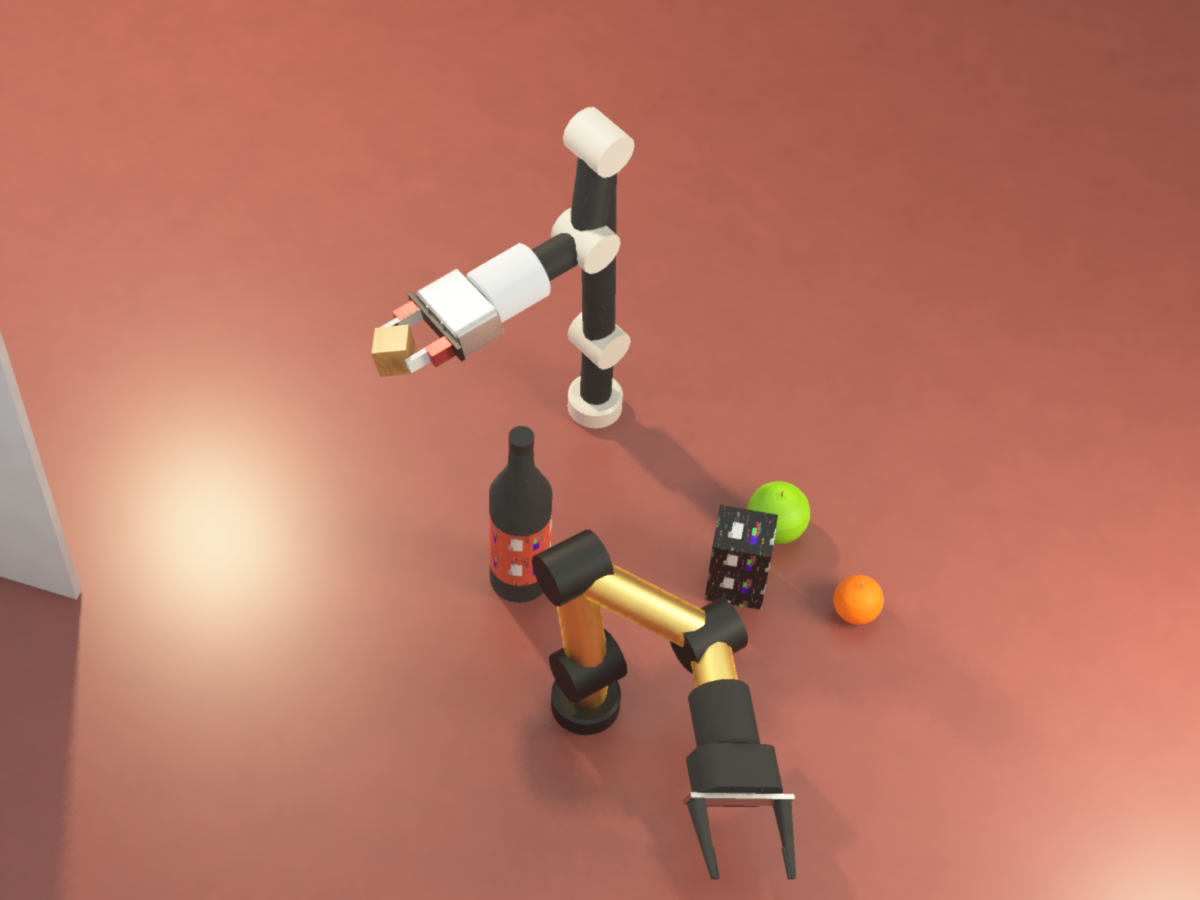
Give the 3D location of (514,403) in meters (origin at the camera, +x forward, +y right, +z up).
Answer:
(2.752, -0.115, 0.063)

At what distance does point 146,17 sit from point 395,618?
1.168 meters

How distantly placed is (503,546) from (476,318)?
1.038 ft

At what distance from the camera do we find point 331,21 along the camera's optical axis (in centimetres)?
317.8

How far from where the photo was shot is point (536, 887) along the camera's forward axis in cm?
234.2

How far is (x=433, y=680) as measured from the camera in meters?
2.496

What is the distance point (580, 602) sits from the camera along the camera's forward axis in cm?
230.2

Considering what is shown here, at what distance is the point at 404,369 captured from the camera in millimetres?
2315

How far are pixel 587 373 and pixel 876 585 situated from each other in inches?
18.34

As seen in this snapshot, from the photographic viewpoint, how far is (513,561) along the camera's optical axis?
98.07 inches

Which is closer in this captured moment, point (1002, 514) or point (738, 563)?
point (738, 563)

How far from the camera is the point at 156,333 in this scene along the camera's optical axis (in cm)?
279.9

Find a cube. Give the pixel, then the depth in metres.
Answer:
[393,349], 2.294 metres

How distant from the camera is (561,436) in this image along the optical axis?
2722mm

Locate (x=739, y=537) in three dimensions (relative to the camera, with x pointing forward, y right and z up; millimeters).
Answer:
(2489, 170, -107)

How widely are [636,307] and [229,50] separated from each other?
793 millimetres

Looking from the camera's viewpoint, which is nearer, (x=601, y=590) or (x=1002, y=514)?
(x=601, y=590)

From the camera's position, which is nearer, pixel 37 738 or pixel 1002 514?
pixel 37 738
